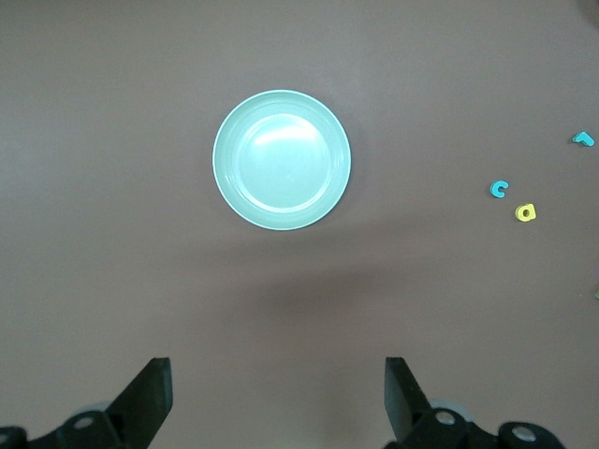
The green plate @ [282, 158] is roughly 0.198 m across.
